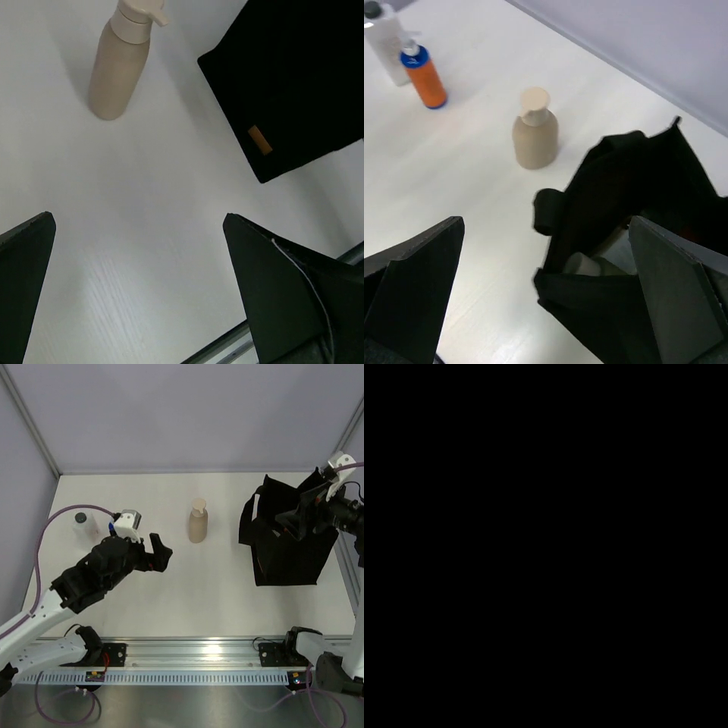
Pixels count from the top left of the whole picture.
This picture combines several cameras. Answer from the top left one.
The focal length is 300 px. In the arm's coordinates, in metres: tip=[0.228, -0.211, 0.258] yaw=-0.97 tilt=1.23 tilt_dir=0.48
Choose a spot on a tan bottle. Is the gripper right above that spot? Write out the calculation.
Tan bottle: pixel (120, 64)
Going straight down, the gripper lands at: (77, 262)
Error right in the picture ≈ 0.015 m
Error up in the picture ≈ 0.214 m
Picture right, in the arm's axes = (cos(yaw), sin(yaw)) = (cos(-0.97), sin(-0.97)) = (0.565, -0.825)
Picture up, in the arm's axes = (-sin(yaw), cos(yaw)) = (0.825, 0.565)
Move = error right × picture right + error up × picture up = 0.015 × (0.565, -0.825) + 0.214 × (0.825, 0.565) = (0.185, 0.109) m
Target = tip + move = (0.228, -0.211) + (0.185, 0.109) = (0.413, -0.102) m
Distance to move = √(0.185² + 0.109²) = 0.215 m
Lined up (within 0.02 m)? 0.215 ≥ 0.02, so no
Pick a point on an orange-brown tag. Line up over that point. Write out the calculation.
Orange-brown tag: pixel (260, 140)
Going straight down, the gripper lands at: (77, 262)
Error right in the picture ≈ 0.274 m
Error up in the picture ≈ 0.202 m
Picture right, in the arm's axes = (cos(yaw), sin(yaw)) = (cos(-0.97), sin(-0.97)) = (0.565, -0.825)
Picture up, in the arm's axes = (-sin(yaw), cos(yaw)) = (0.825, 0.565)
Move = error right × picture right + error up × picture up = 0.274 × (0.565, -0.825) + 0.202 × (0.825, 0.565) = (0.321, -0.112) m
Target = tip + move = (0.228, -0.211) + (0.321, -0.112) = (0.549, -0.323) m
Distance to move = √(0.321² + (-0.112)²) = 0.340 m
Lined up to begin with (within 0.02 m)? 0.340 ≥ 0.02, so no
